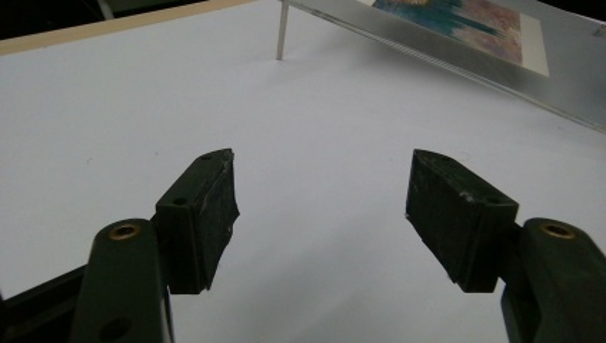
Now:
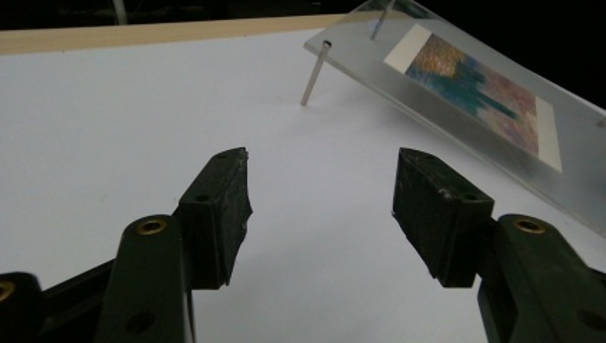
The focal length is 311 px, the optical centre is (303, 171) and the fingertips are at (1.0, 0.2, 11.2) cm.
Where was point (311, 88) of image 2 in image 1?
[282, 40]
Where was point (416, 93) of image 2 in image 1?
[388, 24]
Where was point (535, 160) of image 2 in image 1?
[520, 70]
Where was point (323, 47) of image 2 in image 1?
out of view
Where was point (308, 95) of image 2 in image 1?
[281, 48]
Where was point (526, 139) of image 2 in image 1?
[508, 51]
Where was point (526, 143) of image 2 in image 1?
[508, 54]
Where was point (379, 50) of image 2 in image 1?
out of view
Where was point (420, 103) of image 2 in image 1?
[395, 33]
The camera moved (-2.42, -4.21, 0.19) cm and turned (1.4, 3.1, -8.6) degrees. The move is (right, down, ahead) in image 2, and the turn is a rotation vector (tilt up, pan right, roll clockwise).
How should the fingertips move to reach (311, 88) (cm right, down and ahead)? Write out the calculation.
In image 1: (282, 40)
Lens distortion: small
Corrected for the turn = (282, 40) rotated by (-1.4, -3.1, 8.6) degrees = (285, 46)
Parallax in y = 46 − 88 = -42 px
Pixels from centre = 46 − 171 = -125 px
Depth = (focal length × move down − pixels from centre × move ahead) / parallax = (311 × (-4.21) − (-125) × 0.19) / (-42) = (-1309.31 − (-23.75)) / (-42) = -1285.56 / (-42) = 30.6 cm
Right of the camera = (x − centre x) × depth / focal length = (311 − 303) × 30.6 / 311 = 0.8 cm
Down from the camera = (y − centre y) × depth / focal length = (88 − 171) × 30.6 / 311 = -8.2 cm
Offset = (right, down, depth) − fingertips = (0.8, -8.2, 30.6) − (1.0, 0.2, 11.2) = (-0.2, -8.4, 19.4) cm
Between the fingers? no
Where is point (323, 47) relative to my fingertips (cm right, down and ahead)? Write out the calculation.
In image 1: out of view, so can't triangulate
Depth ≈ 25.8 cm
Right of the camera = (x − centre x) × depth / focal length = (323 − 303) × 25.8 / 311 = 1.7 cm
Down from the camera = (y − centre y) × depth / focal length = (47 − 171) × 25.8 / 311 = -10.3 cm
Offset = (right, down, depth) − fingertips = (1.7, -10.3, 25.8) − (1.0, 0.2, 11.2) = (0.7, -10.5, 14.6) cm
Between the fingers? no
